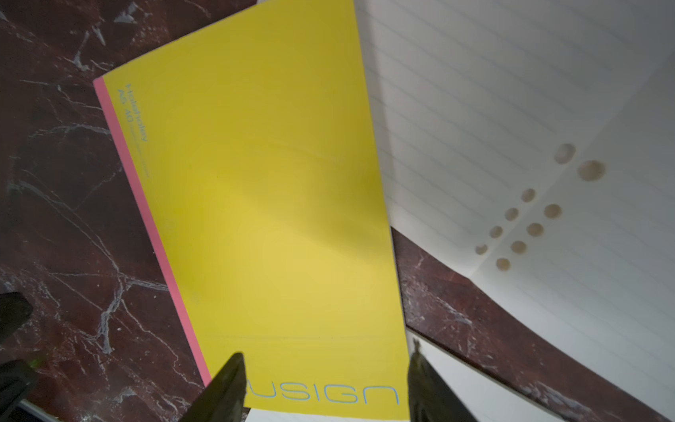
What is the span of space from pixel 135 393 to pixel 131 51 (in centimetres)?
24.7

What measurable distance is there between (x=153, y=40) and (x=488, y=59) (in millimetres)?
161

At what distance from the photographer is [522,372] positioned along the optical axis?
0.477 ft

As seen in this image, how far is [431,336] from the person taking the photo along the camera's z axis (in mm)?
150

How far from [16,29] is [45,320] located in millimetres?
210

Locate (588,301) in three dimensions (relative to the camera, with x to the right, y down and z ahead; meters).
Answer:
(0.112, 0.038, 0.125)

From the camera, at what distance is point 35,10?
144 mm

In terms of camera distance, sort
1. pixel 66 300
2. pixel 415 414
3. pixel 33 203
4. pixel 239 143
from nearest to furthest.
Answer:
1. pixel 415 414
2. pixel 239 143
3. pixel 33 203
4. pixel 66 300

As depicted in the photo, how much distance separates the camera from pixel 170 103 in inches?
5.50

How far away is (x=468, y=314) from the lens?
0.143 meters

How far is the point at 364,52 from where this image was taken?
118mm

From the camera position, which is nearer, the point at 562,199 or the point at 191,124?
the point at 562,199

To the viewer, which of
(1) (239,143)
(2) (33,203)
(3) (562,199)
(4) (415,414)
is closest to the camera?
(4) (415,414)

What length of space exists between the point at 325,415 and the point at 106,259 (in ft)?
0.601

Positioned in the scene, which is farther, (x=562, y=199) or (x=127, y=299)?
(x=127, y=299)

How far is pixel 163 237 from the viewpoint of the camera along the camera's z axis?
0.543ft

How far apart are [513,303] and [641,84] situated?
93 mm

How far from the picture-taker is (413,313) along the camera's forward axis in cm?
14.8

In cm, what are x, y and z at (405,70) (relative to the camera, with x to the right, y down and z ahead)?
(2.9, -5.6, 11.7)

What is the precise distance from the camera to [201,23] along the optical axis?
0.129 metres

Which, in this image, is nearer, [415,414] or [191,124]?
[415,414]

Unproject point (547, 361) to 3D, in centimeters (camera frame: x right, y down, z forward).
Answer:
(10.7, 7.2, 14.1)

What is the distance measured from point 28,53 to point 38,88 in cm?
1.8
